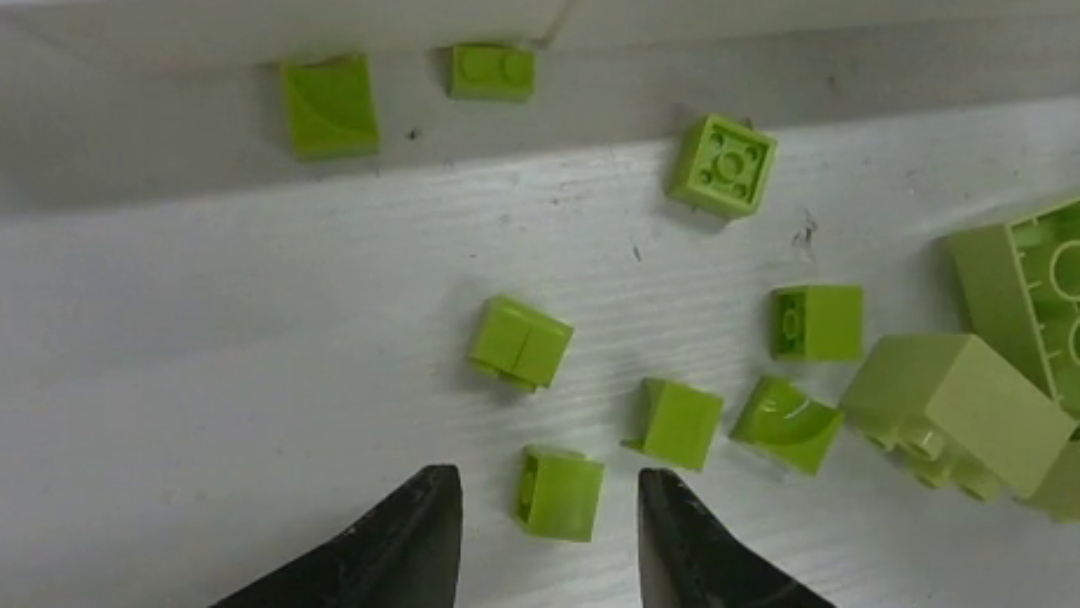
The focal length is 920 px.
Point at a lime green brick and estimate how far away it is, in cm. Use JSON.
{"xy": [328, 94], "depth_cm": 16.7}
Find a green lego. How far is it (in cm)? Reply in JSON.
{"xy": [943, 398], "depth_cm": 17.8}
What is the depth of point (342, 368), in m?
0.179
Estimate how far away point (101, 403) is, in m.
0.169
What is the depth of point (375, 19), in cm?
14.8
